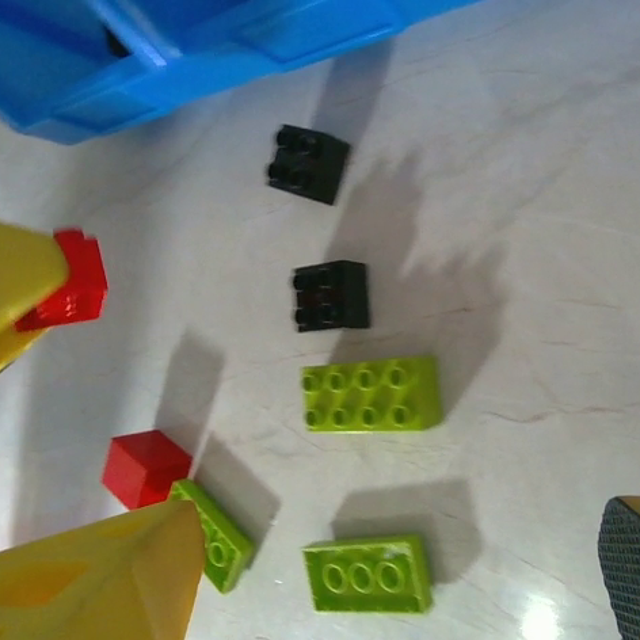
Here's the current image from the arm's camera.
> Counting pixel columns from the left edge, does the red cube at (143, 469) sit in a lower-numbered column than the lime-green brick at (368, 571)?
yes
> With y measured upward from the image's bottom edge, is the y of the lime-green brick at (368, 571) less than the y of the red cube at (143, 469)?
yes
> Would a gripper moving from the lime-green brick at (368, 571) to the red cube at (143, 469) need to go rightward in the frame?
no
